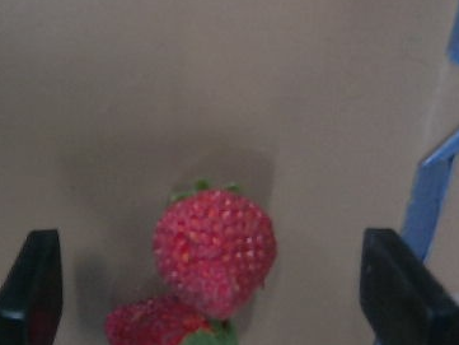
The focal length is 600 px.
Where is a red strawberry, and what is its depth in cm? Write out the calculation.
Pixel: (212, 241)
Opposite edges: (163, 216), (263, 280)
Size in pixels = sqrt((263 - 163)^2 + (280 - 216)^2) = 119 px
Actual size ≈ 2.9 cm
Distance = focal length * actual size / size in pixels = 600 * 2.9 / 119 = 14.6 cm
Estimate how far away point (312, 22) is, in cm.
14.7
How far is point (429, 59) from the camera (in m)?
0.151
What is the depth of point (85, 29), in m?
0.147
